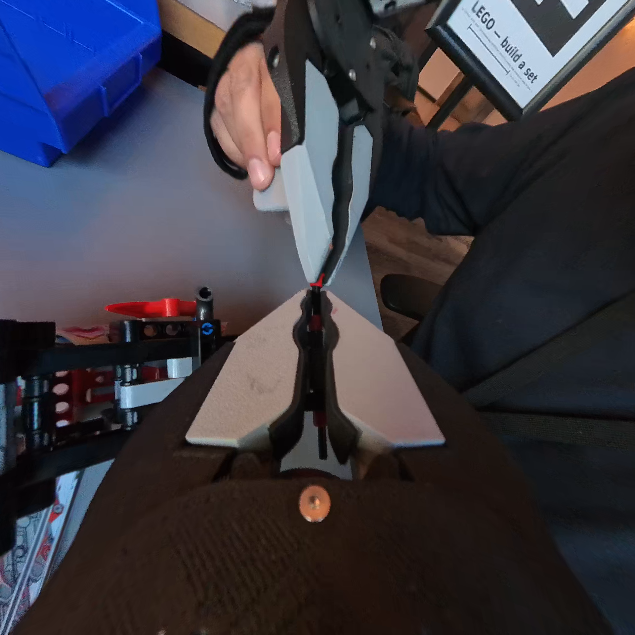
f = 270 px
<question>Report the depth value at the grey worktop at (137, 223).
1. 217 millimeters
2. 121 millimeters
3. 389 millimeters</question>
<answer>1</answer>
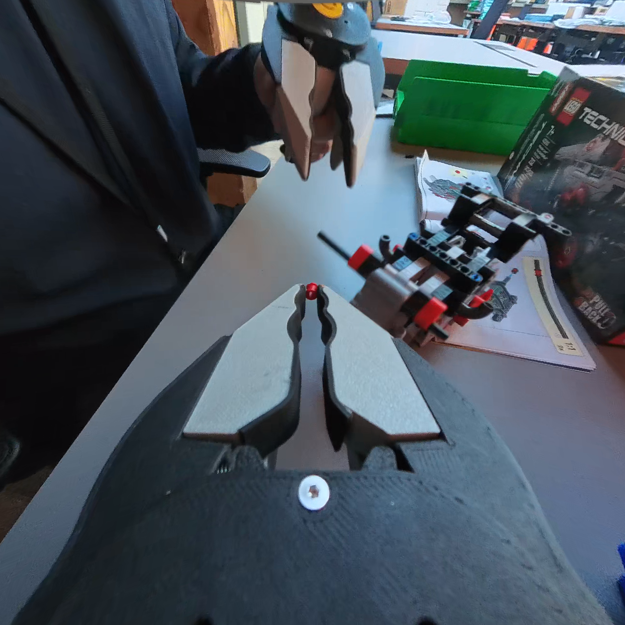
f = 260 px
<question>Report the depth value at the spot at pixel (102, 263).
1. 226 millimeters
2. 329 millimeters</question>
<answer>1</answer>
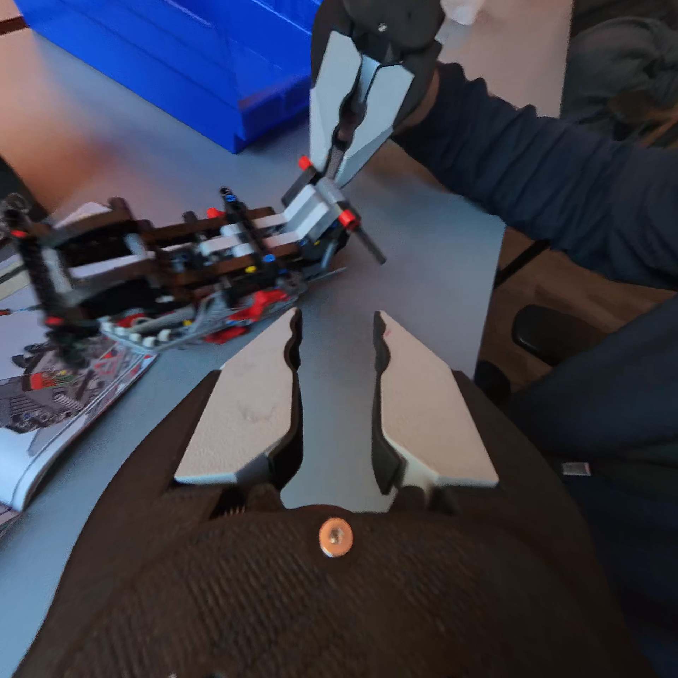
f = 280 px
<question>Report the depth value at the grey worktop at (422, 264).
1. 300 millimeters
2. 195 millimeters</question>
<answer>1</answer>
